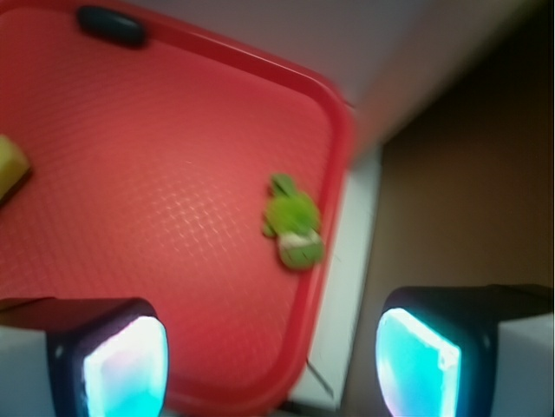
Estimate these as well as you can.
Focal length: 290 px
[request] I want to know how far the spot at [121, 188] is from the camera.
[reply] 22.7 cm
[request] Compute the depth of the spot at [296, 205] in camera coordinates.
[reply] 23.2 cm
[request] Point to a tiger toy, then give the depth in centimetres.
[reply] not in frame
